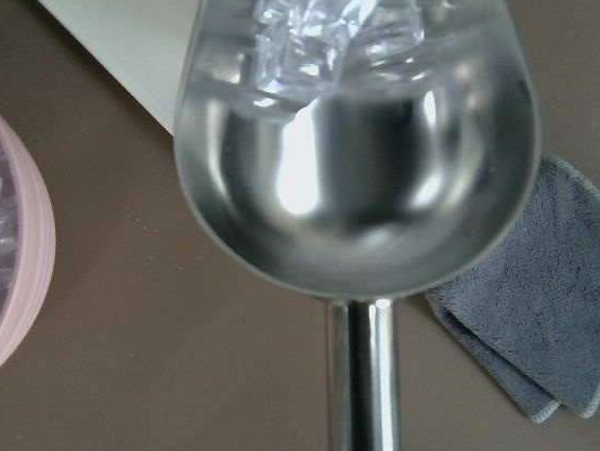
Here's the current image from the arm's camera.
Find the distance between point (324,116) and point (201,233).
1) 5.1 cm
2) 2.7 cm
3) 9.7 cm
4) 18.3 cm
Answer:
4
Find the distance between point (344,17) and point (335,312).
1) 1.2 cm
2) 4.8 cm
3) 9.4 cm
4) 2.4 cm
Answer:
3
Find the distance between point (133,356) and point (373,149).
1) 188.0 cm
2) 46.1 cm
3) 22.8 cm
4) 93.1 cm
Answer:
3
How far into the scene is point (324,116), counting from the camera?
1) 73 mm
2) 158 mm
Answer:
2
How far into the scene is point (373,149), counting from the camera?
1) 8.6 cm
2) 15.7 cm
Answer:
2
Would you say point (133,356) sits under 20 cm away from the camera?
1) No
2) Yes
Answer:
1
